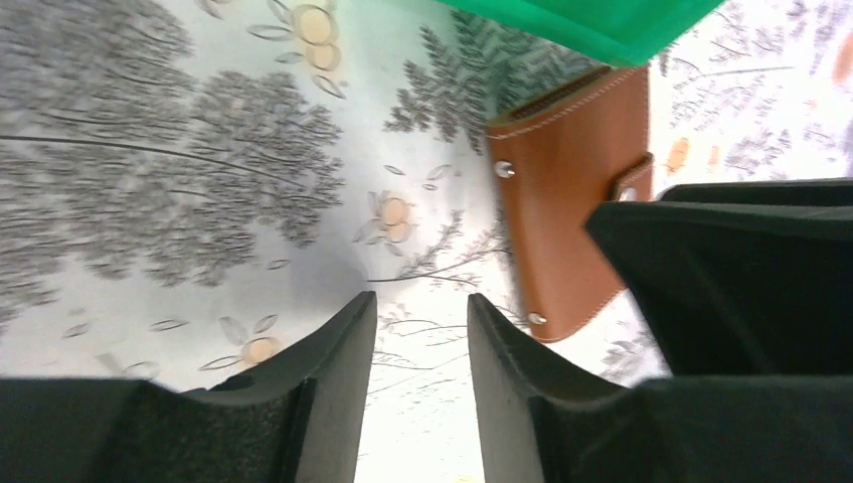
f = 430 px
<question>Question for the scene: gripper goes 0.03 m ahead in its facing direction — is the small green plastic bin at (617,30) still beyond it? Answer yes or no.</question>
<answer>Yes</answer>
<question>Compared with the jaws, is the small green plastic bin on the left or the right?</question>
<answer>right</answer>
<question>The brown leather card holder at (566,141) sideways from the fingers: how far (meters)?</question>
<answer>right: 0.052</answer>
<question>Give the horizontal offset in the image from the fingertips to the metal snap stud at (505,170). Give it in meters.</question>
<answer>right: 0.030</answer>
<question>Forward gap along the gripper's pointing direction between gripper tips and the brown leather card holder (meters)?</question>
<answer>0.047</answer>
